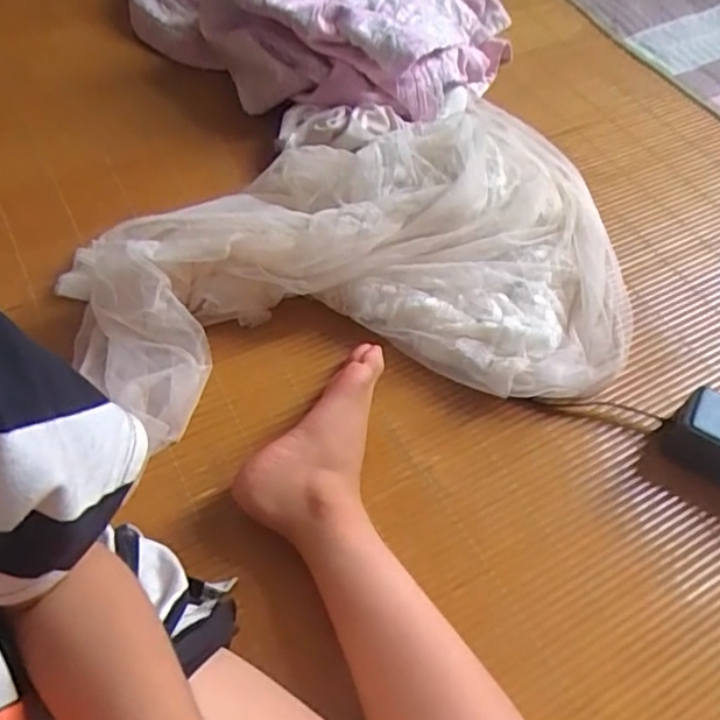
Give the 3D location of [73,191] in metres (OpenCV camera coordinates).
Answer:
(-0.363, -0.214, 0.820)

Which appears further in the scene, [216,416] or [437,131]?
[437,131]

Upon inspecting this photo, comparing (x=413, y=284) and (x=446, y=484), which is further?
(x=413, y=284)

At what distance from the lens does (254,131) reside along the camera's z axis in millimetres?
844

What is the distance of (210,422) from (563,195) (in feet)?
1.499

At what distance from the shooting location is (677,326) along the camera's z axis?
26.93 inches

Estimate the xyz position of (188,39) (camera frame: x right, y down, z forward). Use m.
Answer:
(-0.238, -0.445, 0.896)

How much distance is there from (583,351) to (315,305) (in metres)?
0.257

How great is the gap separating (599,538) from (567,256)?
28.4cm

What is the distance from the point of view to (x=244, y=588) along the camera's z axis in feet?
1.595

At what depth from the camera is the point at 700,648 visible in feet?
1.576

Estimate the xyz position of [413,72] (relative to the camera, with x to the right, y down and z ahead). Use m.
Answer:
(0.066, -0.356, 0.800)

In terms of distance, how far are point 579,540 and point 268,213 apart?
0.399 meters

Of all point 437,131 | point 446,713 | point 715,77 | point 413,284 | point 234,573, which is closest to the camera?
point 446,713

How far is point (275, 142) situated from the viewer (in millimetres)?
791

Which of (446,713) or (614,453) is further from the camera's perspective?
(614,453)

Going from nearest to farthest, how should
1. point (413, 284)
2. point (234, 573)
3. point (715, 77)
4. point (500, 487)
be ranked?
point (234, 573) < point (500, 487) < point (413, 284) < point (715, 77)

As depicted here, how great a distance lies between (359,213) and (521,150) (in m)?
0.243

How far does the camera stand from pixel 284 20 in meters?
0.772

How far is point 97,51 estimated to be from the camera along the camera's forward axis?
0.948 meters

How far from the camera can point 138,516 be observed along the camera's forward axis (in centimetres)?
51.2

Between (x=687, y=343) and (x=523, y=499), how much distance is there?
0.909 ft

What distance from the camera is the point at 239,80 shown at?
0.866 m
